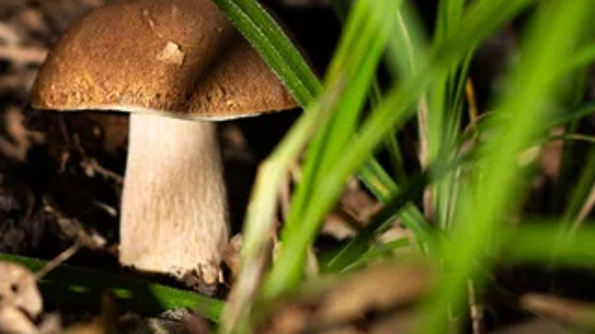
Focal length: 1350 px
length estimate for the white mushroom stem at (x=173, y=195) ... 2.2 inches
required jaw opening for the white mushroom stem at (x=173, y=195) ... 1.5 inches
viewer distance to the white mushroom stem at (x=173, y=195) ... 18.7 inches
